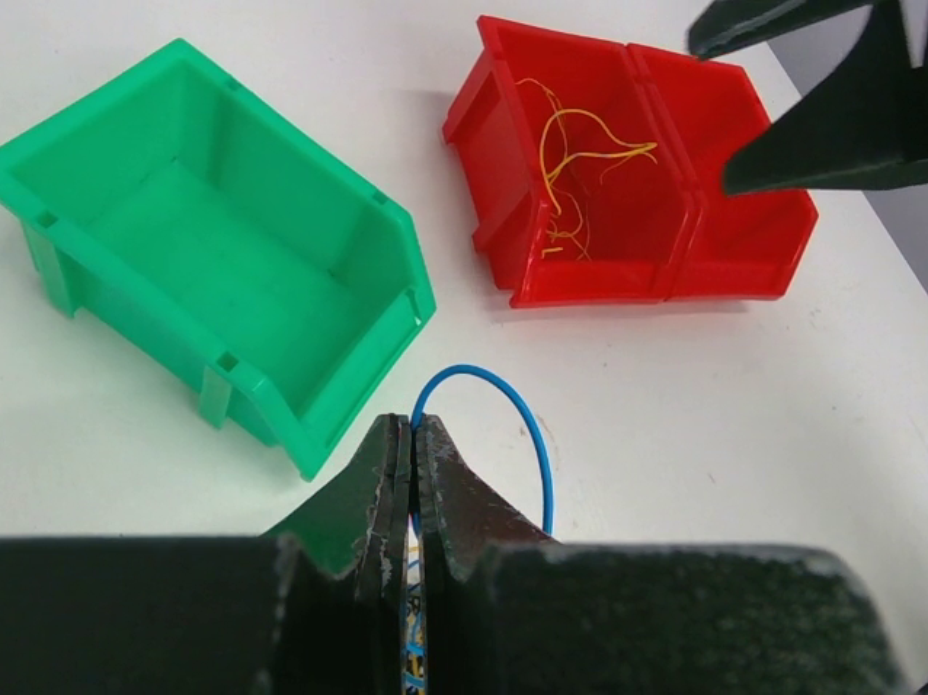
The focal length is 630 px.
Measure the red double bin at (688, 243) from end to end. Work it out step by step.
Physical size ≈ 26.5 cm
Edge pixels: (458, 153), (815, 221)
Size in the image = sqrt((815 - 458)^2 + (221 - 153)^2) = 363 px
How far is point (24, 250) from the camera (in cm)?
31.3
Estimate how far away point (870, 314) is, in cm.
55.8
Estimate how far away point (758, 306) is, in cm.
50.5
